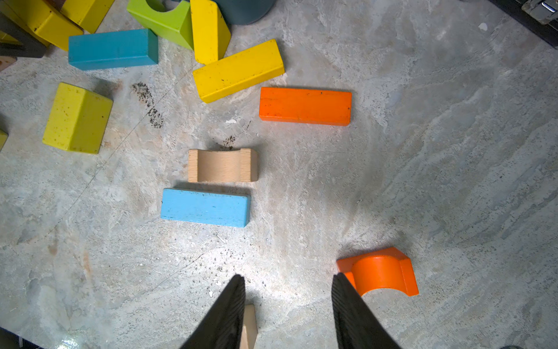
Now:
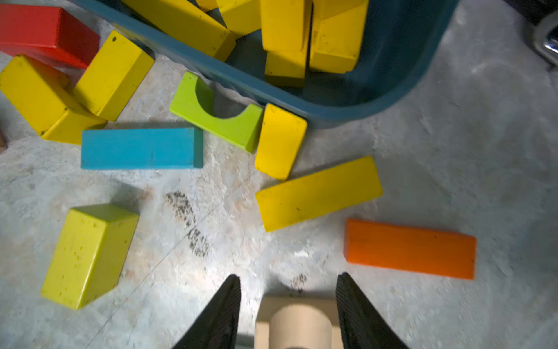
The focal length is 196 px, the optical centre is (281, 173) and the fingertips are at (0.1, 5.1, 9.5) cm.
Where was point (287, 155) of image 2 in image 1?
[212, 40]
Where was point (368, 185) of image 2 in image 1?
[272, 59]
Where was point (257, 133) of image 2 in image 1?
[189, 23]
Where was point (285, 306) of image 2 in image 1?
[215, 151]
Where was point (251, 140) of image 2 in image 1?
[184, 27]
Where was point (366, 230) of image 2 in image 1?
[272, 91]
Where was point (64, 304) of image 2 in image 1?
[58, 146]
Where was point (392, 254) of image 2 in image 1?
[290, 108]
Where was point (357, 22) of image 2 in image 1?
out of view
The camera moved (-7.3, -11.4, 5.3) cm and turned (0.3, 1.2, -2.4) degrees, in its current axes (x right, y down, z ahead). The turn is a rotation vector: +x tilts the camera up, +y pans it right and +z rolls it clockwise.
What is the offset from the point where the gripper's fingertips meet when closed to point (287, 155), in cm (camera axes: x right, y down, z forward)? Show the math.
Match in image 1: (212, 40)
Lens distortion: small, but non-square pixels can throw off triangulation
Estimated depth ≈ 14.1 cm
Right of the camera = (x - centre x) × depth / focal length = (287 - 281) × 14.1 / 196 = 0.4 cm
Down from the camera = (y - centre y) × depth / focal length = (155 - 173) × 14.1 / 196 = -1.3 cm
From the fingertips = (right, down, depth) - fingertips = (0.4, -1.3, 14.1) - (0.1, 5.1, 9.5) = (0.3, -6.4, 4.6) cm
Between the fingers? no
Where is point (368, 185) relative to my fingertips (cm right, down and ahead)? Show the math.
Match in image 1: (272, 59)
Lens distortion: small, but non-square pixels can throw off triangulation
Estimated depth ≈ 14.4 cm
Right of the camera = (x - centre x) × depth / focal length = (368 - 281) × 14.4 / 196 = 6.4 cm
Down from the camera = (y - centre y) × depth / focal length = (185 - 173) × 14.4 / 196 = 0.9 cm
From the fingertips = (right, down, depth) - fingertips = (6.4, 0.9, 14.4) - (0.1, 5.1, 9.5) = (6.3, -4.2, 4.9) cm
Between the fingers? no
